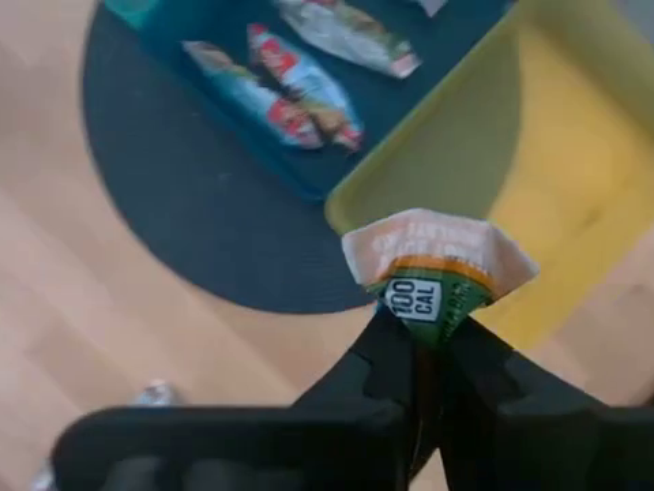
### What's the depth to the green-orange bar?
About 8.8 cm

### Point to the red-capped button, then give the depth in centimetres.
Not in frame

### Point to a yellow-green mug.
Not found

